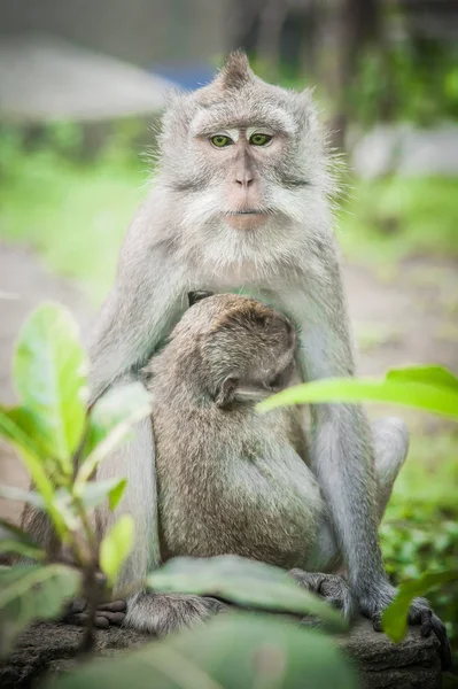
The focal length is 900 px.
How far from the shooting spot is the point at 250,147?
4336mm

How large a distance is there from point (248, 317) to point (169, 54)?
14821mm

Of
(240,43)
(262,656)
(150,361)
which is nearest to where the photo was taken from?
(262,656)

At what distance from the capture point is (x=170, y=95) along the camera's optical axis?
4820 millimetres

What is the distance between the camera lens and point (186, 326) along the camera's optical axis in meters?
4.12

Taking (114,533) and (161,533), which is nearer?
(114,533)

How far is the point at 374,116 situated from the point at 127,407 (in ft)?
40.1

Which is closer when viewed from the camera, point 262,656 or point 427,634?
point 262,656

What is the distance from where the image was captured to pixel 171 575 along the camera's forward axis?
229 centimetres

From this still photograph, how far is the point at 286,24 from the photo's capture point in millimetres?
19547

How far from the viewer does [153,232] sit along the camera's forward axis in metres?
4.41

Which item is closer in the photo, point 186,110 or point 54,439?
point 54,439

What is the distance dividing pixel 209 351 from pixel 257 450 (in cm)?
51

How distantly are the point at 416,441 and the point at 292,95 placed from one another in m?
4.24

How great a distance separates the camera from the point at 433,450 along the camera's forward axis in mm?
7832

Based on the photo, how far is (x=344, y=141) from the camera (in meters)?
13.1

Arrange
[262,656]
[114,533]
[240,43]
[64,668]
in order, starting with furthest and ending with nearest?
[240,43]
[64,668]
[114,533]
[262,656]

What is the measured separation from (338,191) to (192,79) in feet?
36.3

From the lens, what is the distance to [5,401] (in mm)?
7848

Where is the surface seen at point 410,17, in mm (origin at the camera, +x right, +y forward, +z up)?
(3672, 18297, 6612)

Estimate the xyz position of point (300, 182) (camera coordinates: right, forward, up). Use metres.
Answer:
(0.36, 4.52, 0.81)

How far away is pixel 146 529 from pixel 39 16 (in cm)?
1615

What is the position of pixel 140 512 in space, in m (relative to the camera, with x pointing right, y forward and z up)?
(-0.40, 4.05, -0.75)
